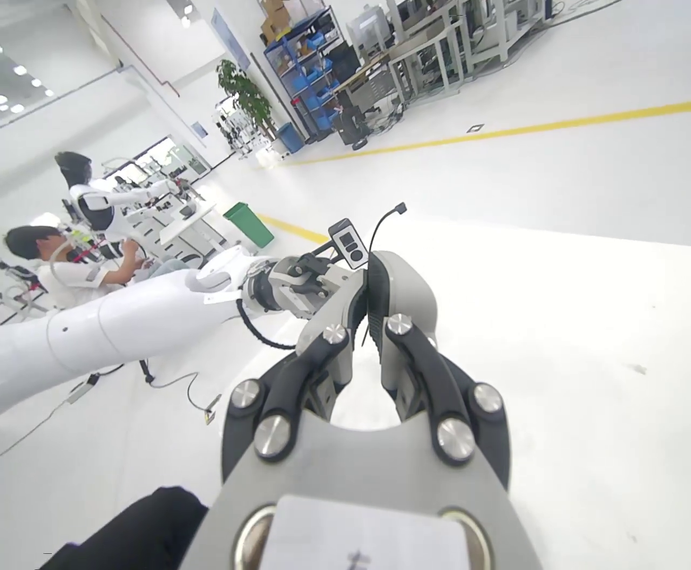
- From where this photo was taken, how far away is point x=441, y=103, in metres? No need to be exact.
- 3.12 m
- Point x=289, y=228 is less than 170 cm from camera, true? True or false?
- false
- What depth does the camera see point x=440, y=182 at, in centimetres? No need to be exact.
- 195 cm
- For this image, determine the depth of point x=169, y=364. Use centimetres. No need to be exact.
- 203 cm
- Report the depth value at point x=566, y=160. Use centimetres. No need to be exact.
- 146 cm
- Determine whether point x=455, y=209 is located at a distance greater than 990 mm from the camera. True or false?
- true
